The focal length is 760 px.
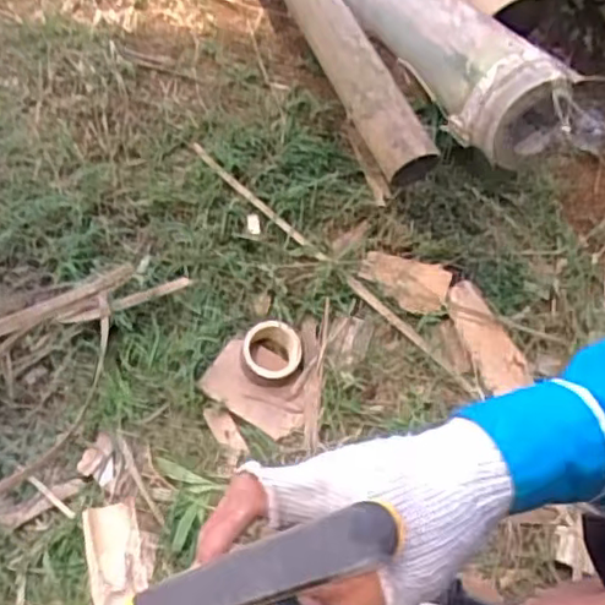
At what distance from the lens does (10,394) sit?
71.2 centimetres

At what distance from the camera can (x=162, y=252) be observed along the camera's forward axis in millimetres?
759

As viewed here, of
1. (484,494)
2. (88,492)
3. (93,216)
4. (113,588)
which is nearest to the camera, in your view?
(484,494)

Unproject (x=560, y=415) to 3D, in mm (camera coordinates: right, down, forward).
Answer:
(131, 57, 399)

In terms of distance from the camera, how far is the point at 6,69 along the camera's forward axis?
77.8 cm

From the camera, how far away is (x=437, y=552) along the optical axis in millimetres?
366

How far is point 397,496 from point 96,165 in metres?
0.519

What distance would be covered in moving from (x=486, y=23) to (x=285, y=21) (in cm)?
41.2

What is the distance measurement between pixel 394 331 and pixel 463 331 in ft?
0.217

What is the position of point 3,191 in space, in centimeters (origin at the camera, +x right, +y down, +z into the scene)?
(-30.4, -11.2, 75.0)

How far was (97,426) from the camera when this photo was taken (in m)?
0.688

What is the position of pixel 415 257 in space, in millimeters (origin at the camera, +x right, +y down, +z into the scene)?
(115, -46, 780)

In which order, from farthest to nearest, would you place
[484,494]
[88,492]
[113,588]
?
[88,492]
[113,588]
[484,494]

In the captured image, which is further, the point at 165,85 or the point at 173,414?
the point at 165,85

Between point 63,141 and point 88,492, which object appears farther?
point 63,141

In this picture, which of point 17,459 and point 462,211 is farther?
point 462,211

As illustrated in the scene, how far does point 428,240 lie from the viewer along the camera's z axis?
78.0 cm

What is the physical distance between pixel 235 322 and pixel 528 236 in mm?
310

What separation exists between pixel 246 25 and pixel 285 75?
0.077 meters

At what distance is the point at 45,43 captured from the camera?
30.97 inches

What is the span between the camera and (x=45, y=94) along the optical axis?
0.774 meters

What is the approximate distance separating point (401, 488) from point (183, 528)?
1.070 feet

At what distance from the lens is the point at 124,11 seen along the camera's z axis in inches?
32.30
